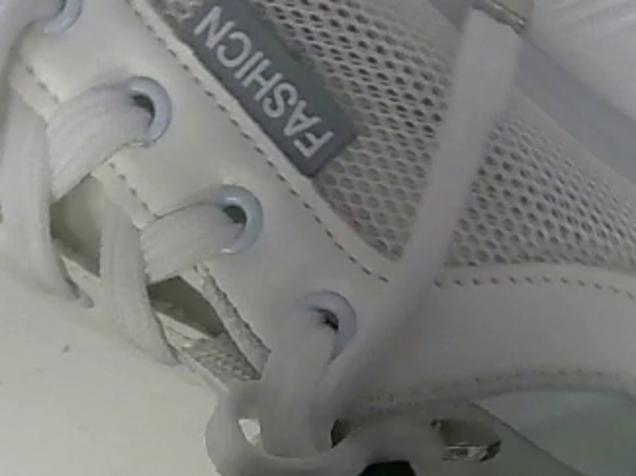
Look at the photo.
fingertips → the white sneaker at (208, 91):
70 millimeters
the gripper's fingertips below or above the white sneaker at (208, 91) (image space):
below
